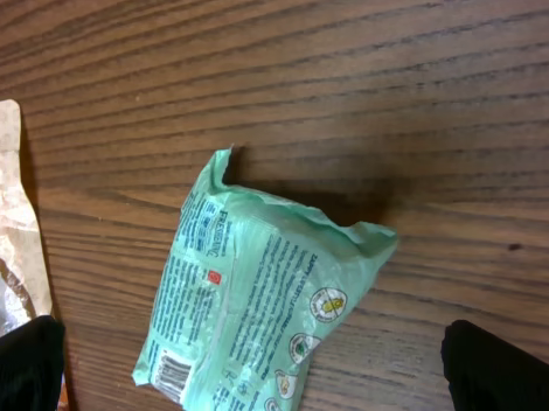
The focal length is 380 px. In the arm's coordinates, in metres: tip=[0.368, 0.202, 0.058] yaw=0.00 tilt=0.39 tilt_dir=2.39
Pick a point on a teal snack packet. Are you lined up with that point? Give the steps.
Teal snack packet: pixel (270, 272)
Where the gripper would land: (289, 293)
Error right in the image ≈ -0.006 m
Error up in the image ≈ 0.006 m
Image right, in the arm's axes = (cos(yaw), sin(yaw)) = (cos(0.00), sin(0.00)) = (1.000, 0.000)
Image up, in the arm's axes = (-sin(yaw), cos(yaw)) = (0.000, 1.000)
Move = error right × image right + error up × image up = -0.006 × (1.000, 0.000) + 0.006 × (0.000, 1.000) = (-0.006, 0.006) m
Target = tip + move = (0.368, 0.202) + (-0.006, 0.006) = (0.362, 0.208) m
Distance to move = √((-0.006)² + 0.006²) = 0.008 m
Lined up (within 0.02 m)? 0.008 < 0.02, so yes
